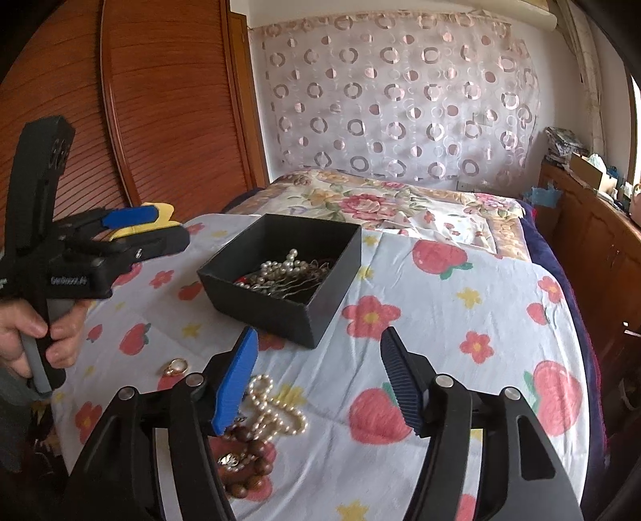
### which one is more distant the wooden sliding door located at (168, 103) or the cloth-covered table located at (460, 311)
the wooden sliding door

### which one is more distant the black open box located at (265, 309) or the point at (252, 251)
the point at (252, 251)

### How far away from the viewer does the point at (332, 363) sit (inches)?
7.7 inches

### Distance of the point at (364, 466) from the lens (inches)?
4.9 inches

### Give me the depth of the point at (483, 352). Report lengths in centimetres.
17.8 centimetres

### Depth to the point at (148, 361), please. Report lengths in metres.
0.203 metres

